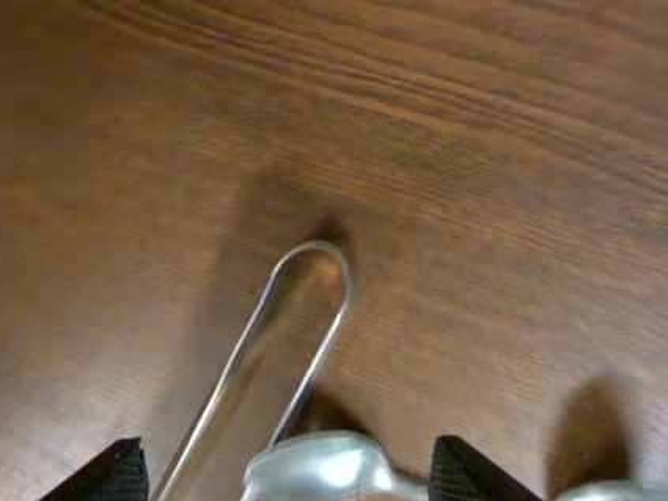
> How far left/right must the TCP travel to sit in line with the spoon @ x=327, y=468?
1.1 cm to the right.
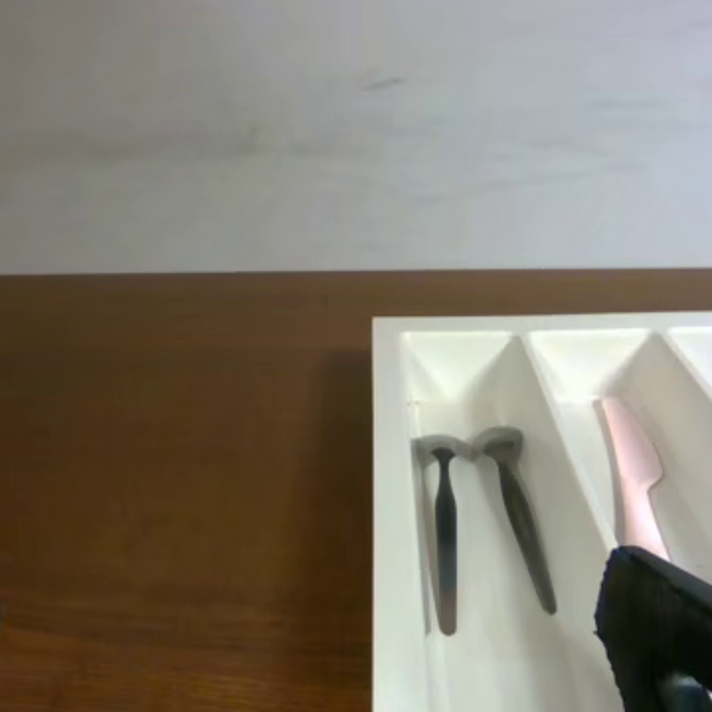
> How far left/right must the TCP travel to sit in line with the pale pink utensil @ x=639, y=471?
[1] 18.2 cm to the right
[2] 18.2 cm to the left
[1] 18.2 cm to the right
